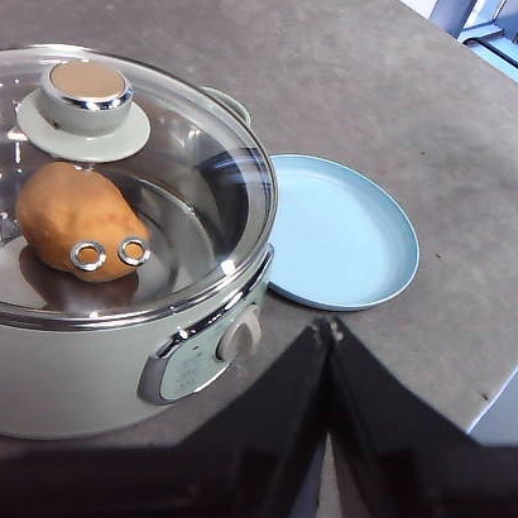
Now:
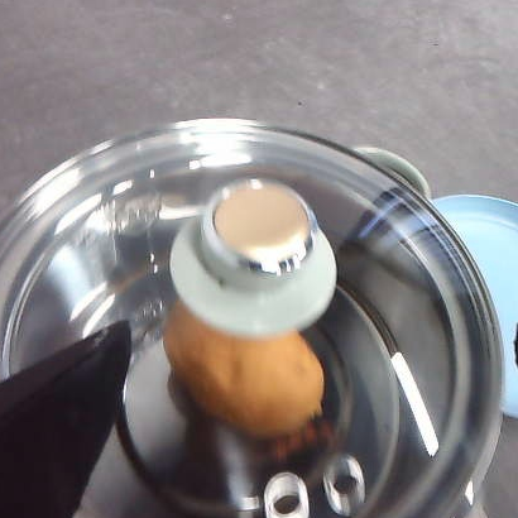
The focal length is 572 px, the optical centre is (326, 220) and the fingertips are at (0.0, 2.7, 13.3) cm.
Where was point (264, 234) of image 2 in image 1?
[90, 92]
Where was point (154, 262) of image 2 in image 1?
[20, 163]
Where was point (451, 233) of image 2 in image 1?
[257, 139]
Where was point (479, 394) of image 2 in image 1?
[259, 237]
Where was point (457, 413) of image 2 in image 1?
[239, 246]
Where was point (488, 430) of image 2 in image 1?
[257, 252]
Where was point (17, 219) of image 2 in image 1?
out of view
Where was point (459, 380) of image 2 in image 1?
[245, 228]
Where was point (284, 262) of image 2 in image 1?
[102, 104]
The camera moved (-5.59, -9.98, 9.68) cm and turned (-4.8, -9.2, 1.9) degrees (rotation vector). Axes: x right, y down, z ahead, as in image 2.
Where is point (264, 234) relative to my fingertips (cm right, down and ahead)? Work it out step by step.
In image 1: (90, 92)
Lens distortion: small
Corrected for the turn = (90, 92) rotated by (4.8, 9.2, -1.9) degrees = (183, 55)
Shift in y = 55 - 234 = -179 px
Pixels from centre = 55 - 220 = -165 px
Depth = (focal length * move down - pixels from centre * move ahead) / shift = (572 * (-9.98) - (-165) * 9.68) / (-179) = (-5708.56 - (-1597.2)) / (-179) = -4111.36 / (-179) = 23.0 cm
Right of the camera = (x - centre x) * depth / focal length = (264 - 326) * 23.0 / 572 = -2.5 cm
Down from the camera = (y - centre y) * depth / focal length = (234 - 220) * 23.0 / 572 = 0.6 cm
From the fingertips = (right, down, depth) - fingertips = (-2.5, 0.6, 23.0) - (0.0, 2.7, 13.3) = (-2.5, -2.1, 9.7) cm
Is that point where the fingertips would close? no
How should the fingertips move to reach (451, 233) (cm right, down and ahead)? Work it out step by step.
In image 1: (257, 139)
Lens distortion: small
Corrected for the turn = (257, 139) rotated by (4.8, 9.2, -1.9) degrees = (345, 91)
Shift in y = 91 - 233 = -142 px
Pixels from centre = 91 - 220 = -129 px
Depth = (focal length * move down - pixels from centre * move ahead) / shift = (572 * (-9.98) - (-129) * 9.68) / (-142) = (-5708.56 - (-1248.72)) / (-142) = -4459.84 / (-142) = 31.4 cm
Right of the camera = (x - centre x) * depth / focal length = (451 - 326) * 31.4 / 572 = 6.9 cm
Down from the camera = (y - centre y) * depth / focal length = (233 - 220) * 31.4 / 572 = 0.7 cm
From the fingertips = (right, down, depth) - fingertips = (6.9, 0.7, 31.4) - (0.0, 2.7, 13.3) = (6.9, -2.0, 18.1) cm
Is that point where the fingertips would close? no
